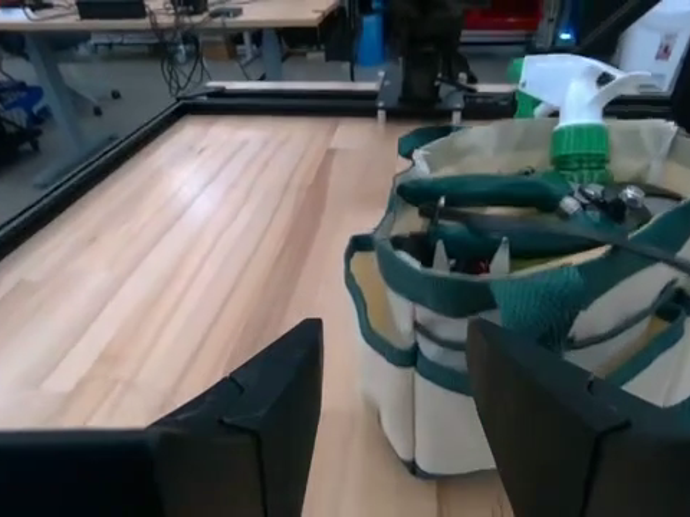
For this image, is pixel (559, 118) less than 59 centimeters away from the camera? Answer: Yes
What depth would a depth sensor at the camera report for pixel (315, 98) in centimetres? Roughly is fine. Answer in a sentence. Answer: The range from the camera to pixel (315, 98) is 72 centimeters.
How far does the camera sit from pixel (190, 214) in centimetres? Roughly is fine. Answer in a sentence. Answer: The distance between the lens and pixel (190, 214) is 46 centimeters.
Estimate the extra distance from the camera to pixel (19, 309) compared with pixel (466, 263). Report lengths in centimetres. Roughly is fine. Answer in a sentence. Answer: With pixel (466, 263) set to zero depth, pixel (19, 309) sits at 18 centimeters.
Which one is more distant from the lens: pixel (114, 62) or pixel (500, 425)? Answer in a sentence. Answer: Ranking pixel (114, 62) and pixel (500, 425) by depth, the farther comes out as pixel (114, 62).
